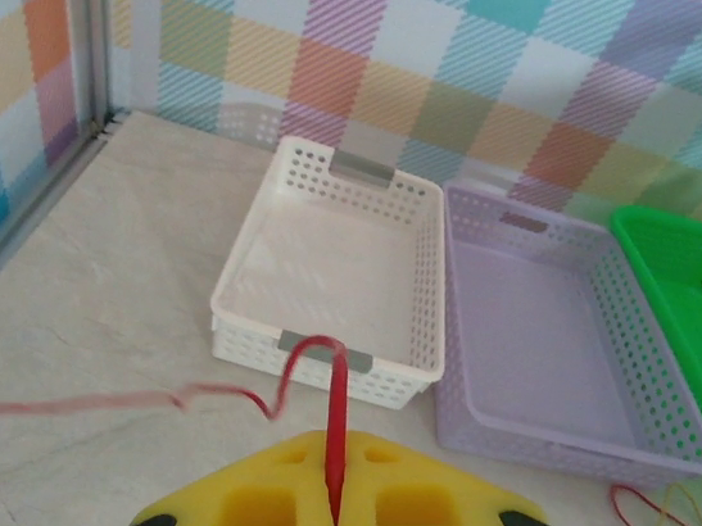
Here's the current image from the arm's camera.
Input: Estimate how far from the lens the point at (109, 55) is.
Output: 65.4cm.
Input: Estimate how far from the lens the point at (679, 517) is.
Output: 51.0cm.
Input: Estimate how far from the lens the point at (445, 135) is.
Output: 70.3cm.
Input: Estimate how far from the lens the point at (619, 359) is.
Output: 61.3cm.
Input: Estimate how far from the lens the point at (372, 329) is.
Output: 55.0cm.
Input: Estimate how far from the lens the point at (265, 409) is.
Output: 45.1cm.
